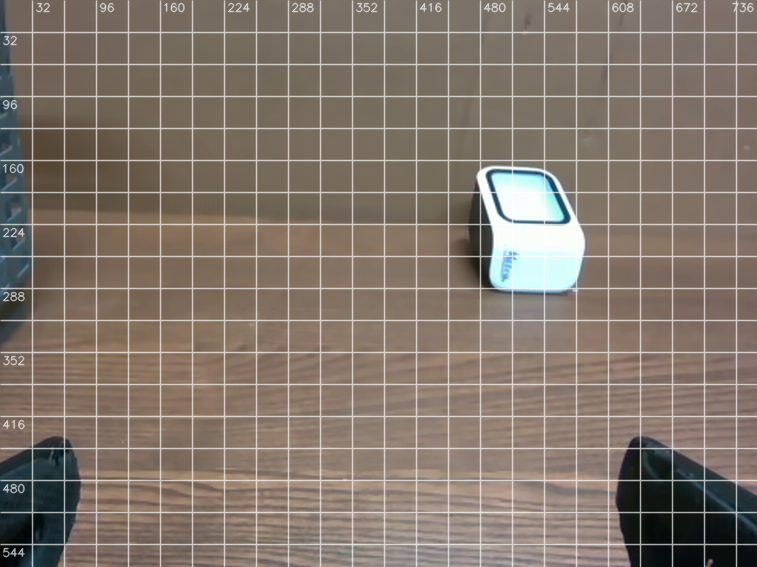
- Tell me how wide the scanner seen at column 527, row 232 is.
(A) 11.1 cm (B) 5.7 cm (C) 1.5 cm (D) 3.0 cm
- A
